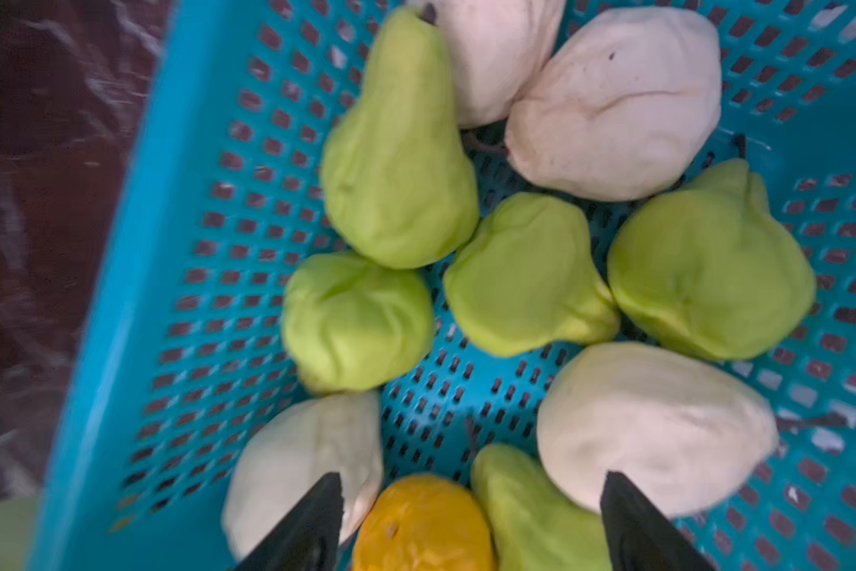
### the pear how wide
2.6 inches

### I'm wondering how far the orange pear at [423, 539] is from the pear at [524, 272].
5.0 inches

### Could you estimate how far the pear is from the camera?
5.6 inches

